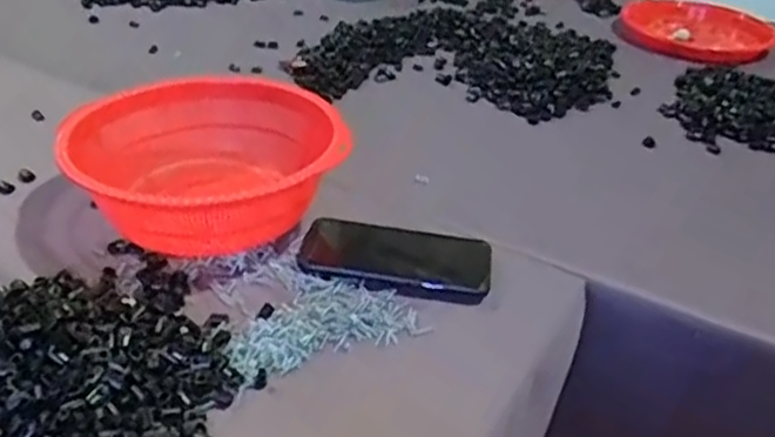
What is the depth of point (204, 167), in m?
0.625
